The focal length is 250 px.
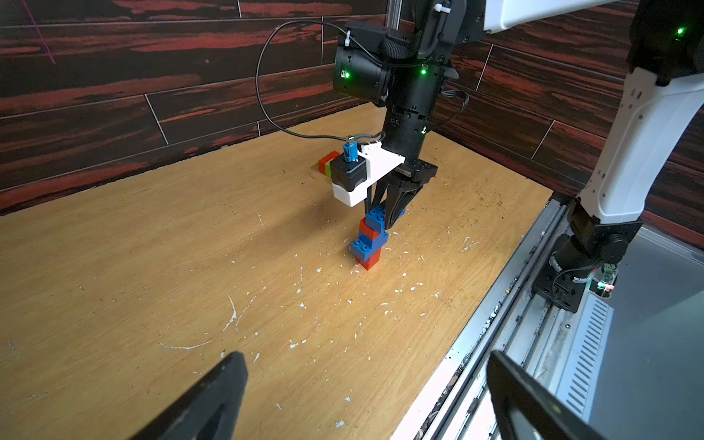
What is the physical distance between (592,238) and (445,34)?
14.92 inches

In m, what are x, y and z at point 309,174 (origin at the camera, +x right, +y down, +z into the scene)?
(-0.128, -0.112, 0.619)

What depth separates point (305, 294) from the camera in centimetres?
40.0

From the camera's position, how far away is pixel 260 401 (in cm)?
30.1

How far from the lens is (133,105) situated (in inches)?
19.45

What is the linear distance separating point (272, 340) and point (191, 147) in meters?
0.515

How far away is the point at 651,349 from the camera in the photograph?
39.0 centimetres

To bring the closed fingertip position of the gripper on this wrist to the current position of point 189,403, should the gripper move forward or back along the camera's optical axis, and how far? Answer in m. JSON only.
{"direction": "back", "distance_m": 0.028}

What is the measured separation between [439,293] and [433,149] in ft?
1.596

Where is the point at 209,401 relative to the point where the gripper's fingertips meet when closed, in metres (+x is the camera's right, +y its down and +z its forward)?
(-0.046, 0.000, -0.022)

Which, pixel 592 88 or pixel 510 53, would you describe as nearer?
pixel 592 88

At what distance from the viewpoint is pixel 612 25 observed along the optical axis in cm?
51.2

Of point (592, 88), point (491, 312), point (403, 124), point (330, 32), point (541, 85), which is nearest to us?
point (403, 124)

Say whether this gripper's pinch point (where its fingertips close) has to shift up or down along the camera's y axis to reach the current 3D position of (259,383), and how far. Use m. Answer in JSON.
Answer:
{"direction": "down", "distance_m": 0.142}

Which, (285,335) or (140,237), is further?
(140,237)

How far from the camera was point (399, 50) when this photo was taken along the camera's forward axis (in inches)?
10.44

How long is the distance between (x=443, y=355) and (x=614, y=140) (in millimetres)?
360

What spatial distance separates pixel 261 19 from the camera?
22.59 inches

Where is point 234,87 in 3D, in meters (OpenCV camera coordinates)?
(-0.314, -0.313, 0.612)

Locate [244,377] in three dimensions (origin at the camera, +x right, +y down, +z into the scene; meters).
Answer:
(-0.045, 0.057, 0.096)

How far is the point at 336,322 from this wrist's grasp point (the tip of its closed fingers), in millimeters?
299

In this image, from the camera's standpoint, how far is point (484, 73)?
2.370ft

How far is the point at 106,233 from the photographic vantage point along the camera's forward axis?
0.437m

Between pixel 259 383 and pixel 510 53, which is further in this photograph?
pixel 510 53

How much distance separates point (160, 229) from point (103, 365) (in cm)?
21.9

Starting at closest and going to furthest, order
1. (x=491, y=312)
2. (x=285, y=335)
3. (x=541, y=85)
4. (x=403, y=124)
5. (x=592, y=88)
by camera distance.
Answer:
(x=403, y=124)
(x=285, y=335)
(x=491, y=312)
(x=592, y=88)
(x=541, y=85)

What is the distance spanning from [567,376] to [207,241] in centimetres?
61.0
